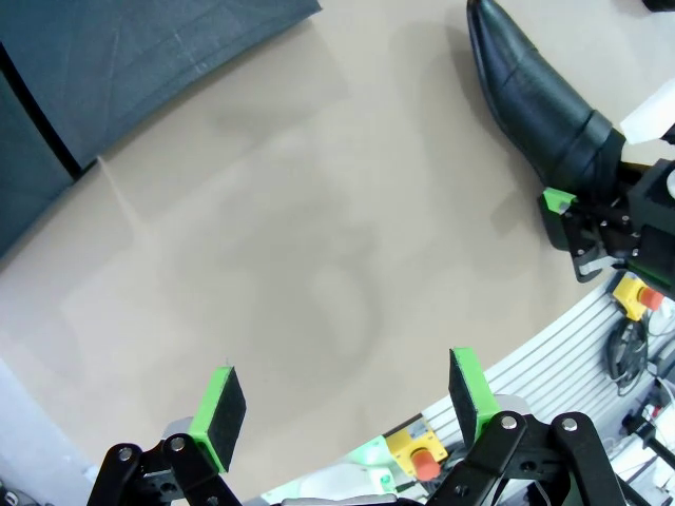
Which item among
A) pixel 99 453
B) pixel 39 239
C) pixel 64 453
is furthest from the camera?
pixel 64 453

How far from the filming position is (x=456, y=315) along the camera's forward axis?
15.16 inches

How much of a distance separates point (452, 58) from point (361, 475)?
1.969 feet

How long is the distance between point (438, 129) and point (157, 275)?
29.2 cm

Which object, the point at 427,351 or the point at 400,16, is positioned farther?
the point at 427,351

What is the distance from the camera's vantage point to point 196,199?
31.5 cm

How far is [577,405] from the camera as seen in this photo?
648 millimetres

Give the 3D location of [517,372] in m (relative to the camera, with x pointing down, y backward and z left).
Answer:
(0.197, -0.593, -0.309)

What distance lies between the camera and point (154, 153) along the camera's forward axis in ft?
0.977

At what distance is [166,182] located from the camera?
30.6cm

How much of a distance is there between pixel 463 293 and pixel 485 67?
221 mm

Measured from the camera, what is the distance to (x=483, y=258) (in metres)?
0.374

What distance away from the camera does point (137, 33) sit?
20.6cm

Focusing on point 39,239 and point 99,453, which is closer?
point 39,239

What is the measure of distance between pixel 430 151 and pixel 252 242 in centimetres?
18.2

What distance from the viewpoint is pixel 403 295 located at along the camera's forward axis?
0.369m

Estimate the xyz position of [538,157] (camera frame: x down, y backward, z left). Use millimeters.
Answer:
(-89, -297, -175)
